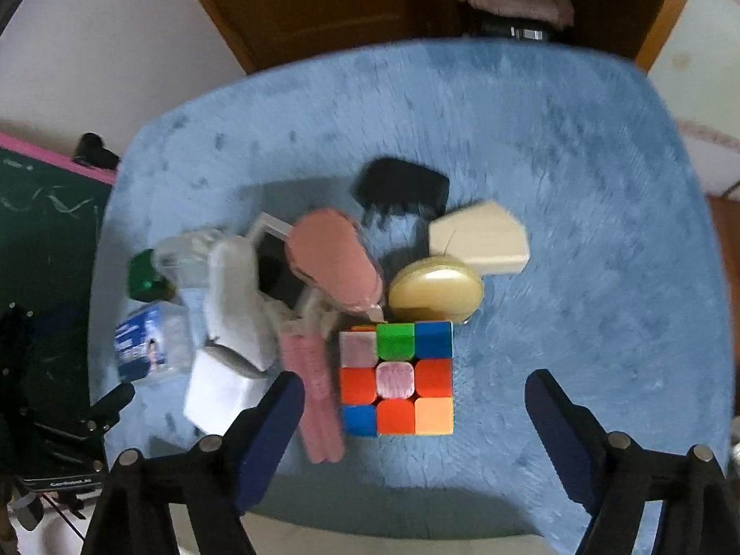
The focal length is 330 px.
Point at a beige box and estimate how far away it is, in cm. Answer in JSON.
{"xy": [479, 239], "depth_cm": 18.7}
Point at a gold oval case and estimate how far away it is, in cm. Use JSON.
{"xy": [435, 291], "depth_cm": 17.2}
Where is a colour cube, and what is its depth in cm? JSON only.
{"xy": [397, 378], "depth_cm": 14.7}
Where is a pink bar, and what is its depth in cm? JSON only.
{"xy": [313, 389], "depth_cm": 17.1}
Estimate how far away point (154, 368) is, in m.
0.18
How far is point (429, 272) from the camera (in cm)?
16.6
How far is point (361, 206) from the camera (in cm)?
22.2
